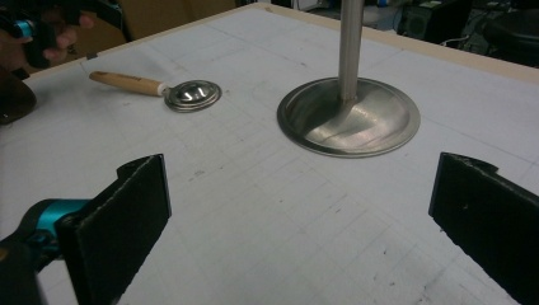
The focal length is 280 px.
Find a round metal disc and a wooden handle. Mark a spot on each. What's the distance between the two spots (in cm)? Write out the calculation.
Round metal disc: pixel (357, 128), depth ≈ 26.7 cm
Wooden handle: pixel (131, 83), depth ≈ 37.0 cm
Gap in the image plane ≈ 28.0 cm
Depth gap = 37.0 − 26.7 = 10.3 cm
Distance = √(gap in the image plane² + depth gap²) = √(28.0² + 10.3²) = 29.8 cm
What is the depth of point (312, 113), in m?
0.29
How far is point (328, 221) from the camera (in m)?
0.20
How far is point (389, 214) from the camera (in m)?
0.20
